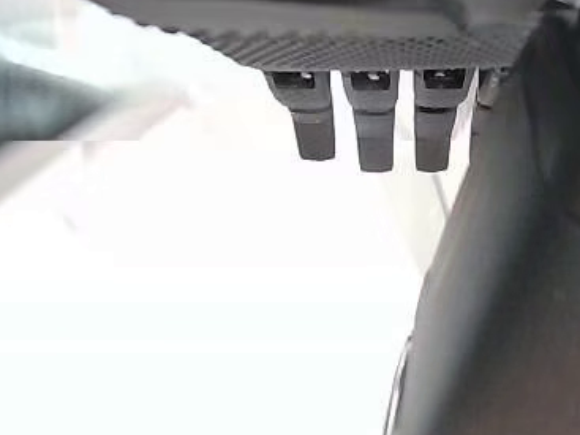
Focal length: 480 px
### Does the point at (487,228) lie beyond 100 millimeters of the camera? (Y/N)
N.

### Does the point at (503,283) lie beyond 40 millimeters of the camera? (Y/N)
Y.

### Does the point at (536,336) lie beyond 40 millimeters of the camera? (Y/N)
Y.

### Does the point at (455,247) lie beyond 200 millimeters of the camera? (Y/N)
N.

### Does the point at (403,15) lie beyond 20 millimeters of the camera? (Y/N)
Y.

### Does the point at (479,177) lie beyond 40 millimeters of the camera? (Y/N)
Y.

